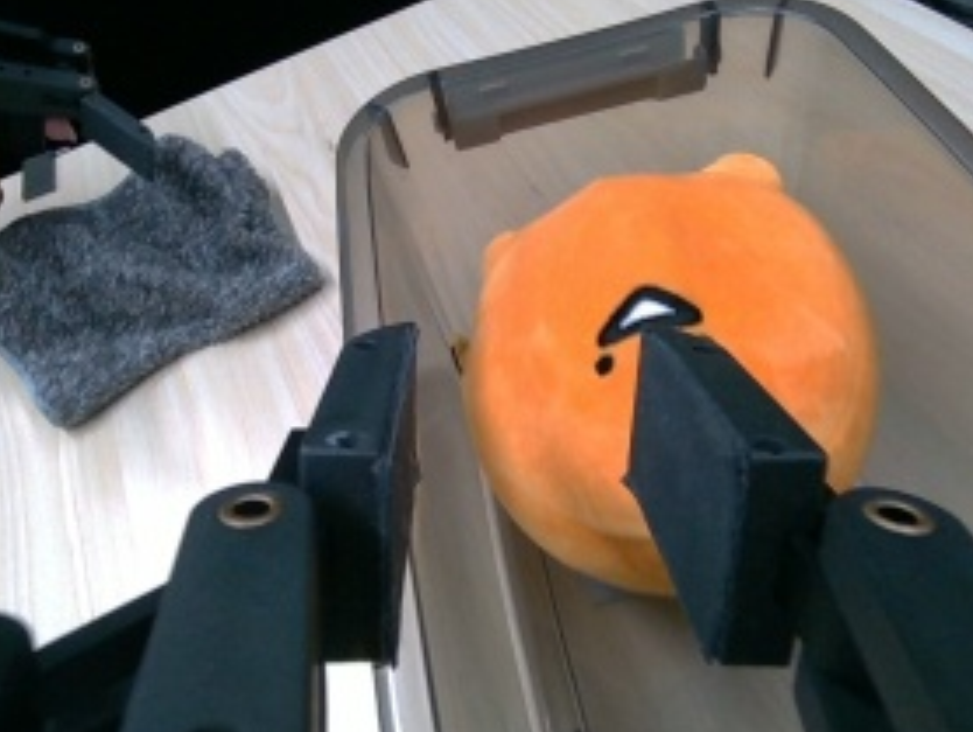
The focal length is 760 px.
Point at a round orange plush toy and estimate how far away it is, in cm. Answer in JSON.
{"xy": [691, 250], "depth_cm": 20.9}
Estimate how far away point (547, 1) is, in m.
0.52
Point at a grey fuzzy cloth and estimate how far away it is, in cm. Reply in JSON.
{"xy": [155, 267], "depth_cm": 36.0}
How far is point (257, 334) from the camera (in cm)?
37.5
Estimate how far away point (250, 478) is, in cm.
32.4
